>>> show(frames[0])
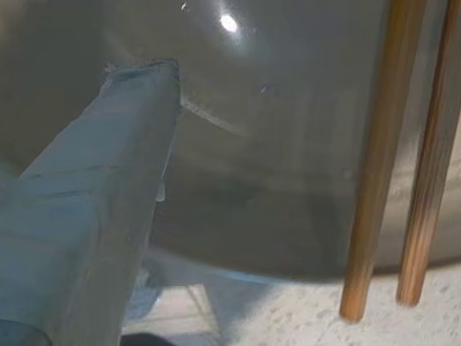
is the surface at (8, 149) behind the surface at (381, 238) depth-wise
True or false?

False.

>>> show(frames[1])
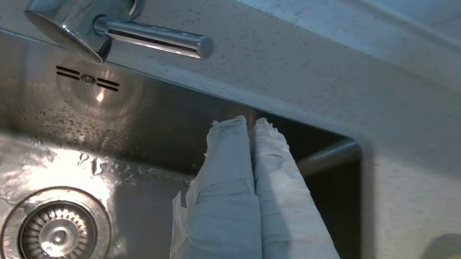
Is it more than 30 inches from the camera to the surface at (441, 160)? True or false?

False.

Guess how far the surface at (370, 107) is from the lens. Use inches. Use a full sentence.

The camera sees the surface at (370, 107) at a depth of 13.5 inches.

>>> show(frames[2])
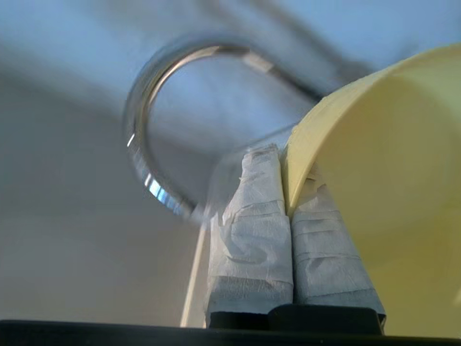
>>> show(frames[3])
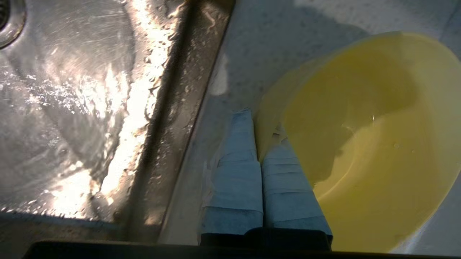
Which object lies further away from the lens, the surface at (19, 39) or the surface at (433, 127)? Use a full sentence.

Out of the surface at (19, 39) and the surface at (433, 127), the one further from the camera is the surface at (19, 39).

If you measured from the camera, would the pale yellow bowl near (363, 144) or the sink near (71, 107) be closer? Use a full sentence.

Looking at the pale yellow bowl near (363, 144) and the sink near (71, 107), what sits nearer the lens is the pale yellow bowl.

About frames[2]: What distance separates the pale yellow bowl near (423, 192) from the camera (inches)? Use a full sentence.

The camera is separated from the pale yellow bowl near (423, 192) by 7.0 inches.

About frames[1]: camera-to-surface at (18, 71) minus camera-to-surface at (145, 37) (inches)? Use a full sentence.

The offset in depth of the surface at (18, 71) relative to the surface at (145, 37) is 3.7 inches.

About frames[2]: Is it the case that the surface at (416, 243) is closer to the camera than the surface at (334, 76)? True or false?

True.

